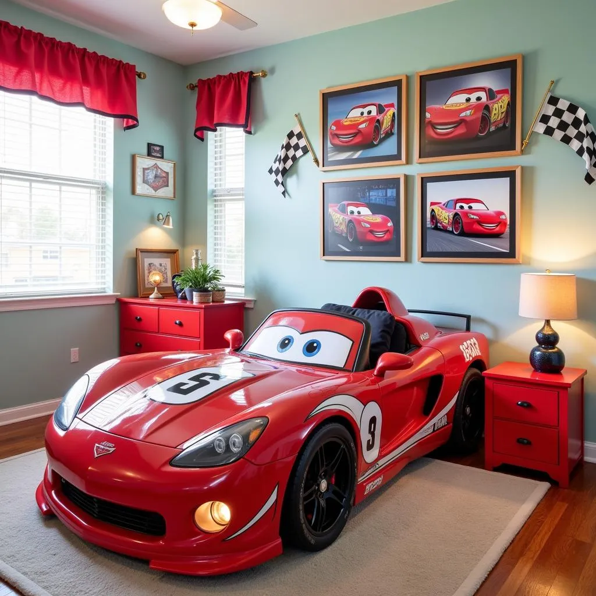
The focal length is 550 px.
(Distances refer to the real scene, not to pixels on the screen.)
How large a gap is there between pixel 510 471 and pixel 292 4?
3246mm

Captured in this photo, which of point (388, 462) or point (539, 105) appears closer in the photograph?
point (388, 462)

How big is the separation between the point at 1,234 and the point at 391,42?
304 cm

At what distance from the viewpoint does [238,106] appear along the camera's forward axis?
15.1 feet

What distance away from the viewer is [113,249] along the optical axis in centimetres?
451

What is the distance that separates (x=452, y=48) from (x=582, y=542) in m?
3.02

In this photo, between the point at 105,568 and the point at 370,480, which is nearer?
the point at 105,568

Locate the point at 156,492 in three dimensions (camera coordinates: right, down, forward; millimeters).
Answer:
(-449, 617, 1760)

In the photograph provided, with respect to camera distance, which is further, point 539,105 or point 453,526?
point 539,105

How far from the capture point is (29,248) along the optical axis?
400 centimetres

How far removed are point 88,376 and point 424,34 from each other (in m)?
3.09

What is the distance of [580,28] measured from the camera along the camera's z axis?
10.7 feet

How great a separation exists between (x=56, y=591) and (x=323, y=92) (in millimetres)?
3601

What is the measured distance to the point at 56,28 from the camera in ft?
13.1

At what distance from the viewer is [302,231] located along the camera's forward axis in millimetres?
4402

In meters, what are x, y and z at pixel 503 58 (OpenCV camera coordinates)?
(1.28, -1.50, 3.46)

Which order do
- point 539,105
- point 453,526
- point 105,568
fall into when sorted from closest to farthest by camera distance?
point 105,568 → point 453,526 → point 539,105

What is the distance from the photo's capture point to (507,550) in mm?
2172

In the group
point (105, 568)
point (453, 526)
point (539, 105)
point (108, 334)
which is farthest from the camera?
point (108, 334)

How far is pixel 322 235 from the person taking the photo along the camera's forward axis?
4.25 metres

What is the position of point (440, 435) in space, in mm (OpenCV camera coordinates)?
(777, 748, 3010)

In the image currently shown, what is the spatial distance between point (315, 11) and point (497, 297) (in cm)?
232

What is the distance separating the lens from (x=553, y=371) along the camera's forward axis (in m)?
3.04
